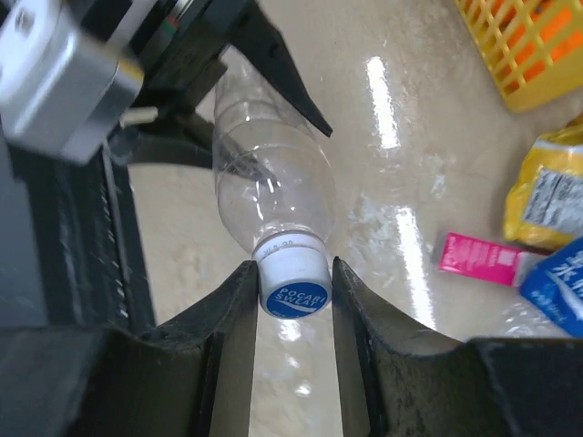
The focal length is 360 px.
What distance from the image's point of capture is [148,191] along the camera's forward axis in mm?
430

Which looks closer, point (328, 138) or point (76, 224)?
point (328, 138)

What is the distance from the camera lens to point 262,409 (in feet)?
1.320

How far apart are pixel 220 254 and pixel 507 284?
293mm

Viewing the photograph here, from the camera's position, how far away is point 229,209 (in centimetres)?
16.6

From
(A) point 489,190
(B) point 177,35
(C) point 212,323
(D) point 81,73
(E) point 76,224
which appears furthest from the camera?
(E) point 76,224

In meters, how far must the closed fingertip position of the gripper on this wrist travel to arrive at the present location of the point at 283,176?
0.042

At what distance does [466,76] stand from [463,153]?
7.7cm

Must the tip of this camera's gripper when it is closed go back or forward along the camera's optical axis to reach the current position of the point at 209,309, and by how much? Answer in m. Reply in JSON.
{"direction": "back", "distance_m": 0.058}

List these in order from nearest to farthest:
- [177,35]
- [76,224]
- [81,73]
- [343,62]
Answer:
1. [81,73]
2. [177,35]
3. [343,62]
4. [76,224]

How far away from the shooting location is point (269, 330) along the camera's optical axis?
400 mm

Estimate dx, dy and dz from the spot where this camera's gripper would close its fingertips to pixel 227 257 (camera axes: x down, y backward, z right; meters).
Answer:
(0.020, -0.260, -0.080)

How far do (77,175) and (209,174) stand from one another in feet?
0.574

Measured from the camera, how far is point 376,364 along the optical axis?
0.212 feet

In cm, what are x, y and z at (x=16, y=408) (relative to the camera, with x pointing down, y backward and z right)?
(1.6, -3.0, -2.4)

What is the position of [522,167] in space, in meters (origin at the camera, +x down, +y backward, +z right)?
(-0.052, -0.322, 0.203)

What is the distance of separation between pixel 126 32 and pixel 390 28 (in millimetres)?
327

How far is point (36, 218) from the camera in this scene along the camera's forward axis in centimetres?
45.5

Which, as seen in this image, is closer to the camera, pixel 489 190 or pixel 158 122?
pixel 158 122

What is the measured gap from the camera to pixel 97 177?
1.443 ft

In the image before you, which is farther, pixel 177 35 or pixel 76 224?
pixel 76 224

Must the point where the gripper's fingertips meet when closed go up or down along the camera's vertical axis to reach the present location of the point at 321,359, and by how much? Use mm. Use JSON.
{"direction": "down", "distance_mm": 129}

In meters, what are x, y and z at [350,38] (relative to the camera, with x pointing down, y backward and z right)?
(-0.198, -0.379, 0.055)

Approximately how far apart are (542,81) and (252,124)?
0.221m

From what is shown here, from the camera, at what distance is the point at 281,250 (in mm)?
142

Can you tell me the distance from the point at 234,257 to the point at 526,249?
0.298m

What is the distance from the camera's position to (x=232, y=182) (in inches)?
6.51
